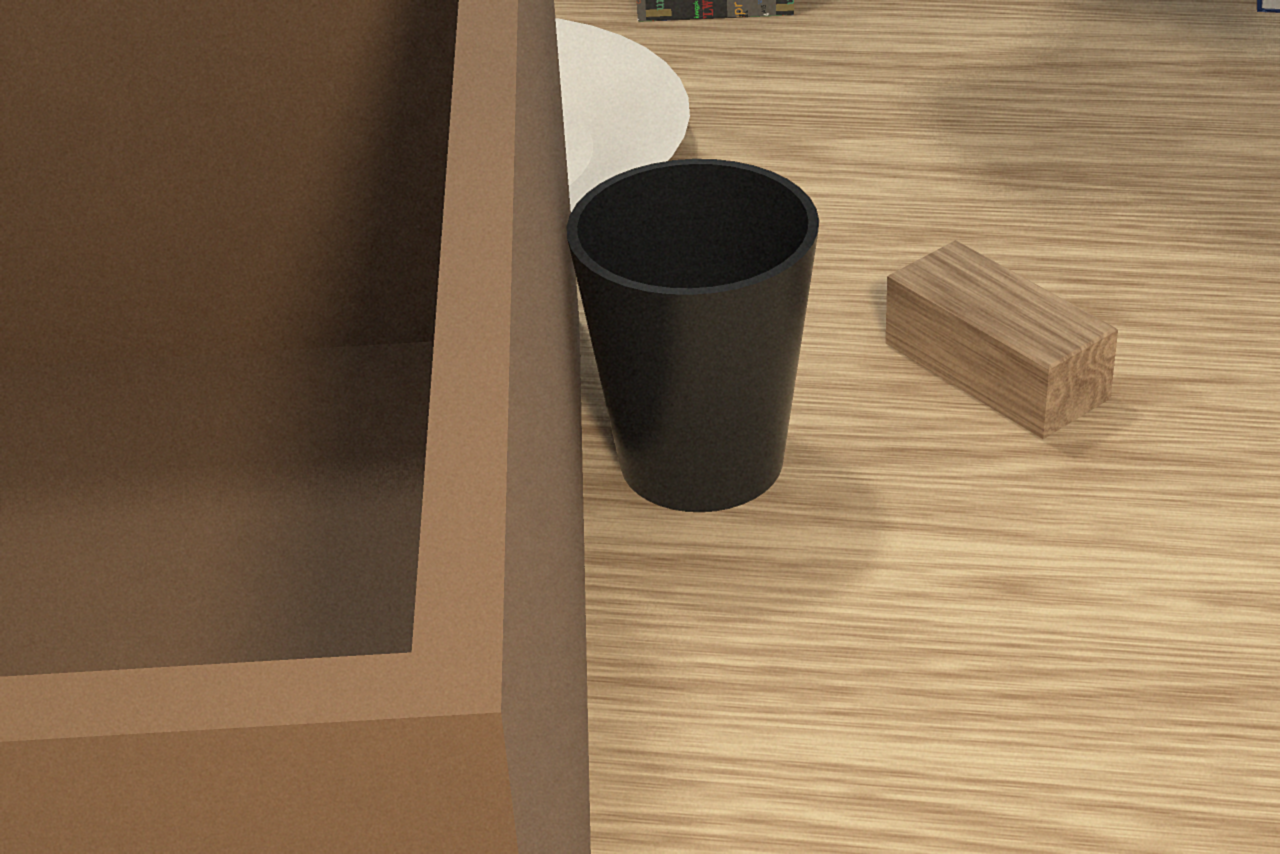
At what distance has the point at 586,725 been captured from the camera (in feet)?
1.799

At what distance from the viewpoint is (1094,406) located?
0.655m

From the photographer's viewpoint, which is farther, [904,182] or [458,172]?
[904,182]

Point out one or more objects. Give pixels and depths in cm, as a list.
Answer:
- cup [696,346]: 58.0 cm

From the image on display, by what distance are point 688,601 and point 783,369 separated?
0.071 meters

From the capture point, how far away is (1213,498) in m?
0.621

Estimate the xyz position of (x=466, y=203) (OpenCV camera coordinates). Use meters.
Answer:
(-0.029, -0.037, 0.350)

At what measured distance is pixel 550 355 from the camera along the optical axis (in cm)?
46.1

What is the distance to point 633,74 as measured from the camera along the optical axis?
0.810 metres

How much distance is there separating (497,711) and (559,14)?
26.03 inches

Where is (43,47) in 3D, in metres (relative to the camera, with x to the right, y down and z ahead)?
(-0.176, -0.112, 0.628)

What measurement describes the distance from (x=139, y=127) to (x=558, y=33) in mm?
234

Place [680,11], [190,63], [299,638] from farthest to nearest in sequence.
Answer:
[680,11] → [190,63] → [299,638]

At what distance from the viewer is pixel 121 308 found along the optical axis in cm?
68.6

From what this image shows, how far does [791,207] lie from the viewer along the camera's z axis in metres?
0.608

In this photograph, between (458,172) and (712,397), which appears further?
(712,397)

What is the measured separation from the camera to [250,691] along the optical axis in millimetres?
262

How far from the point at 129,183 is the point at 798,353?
0.706ft
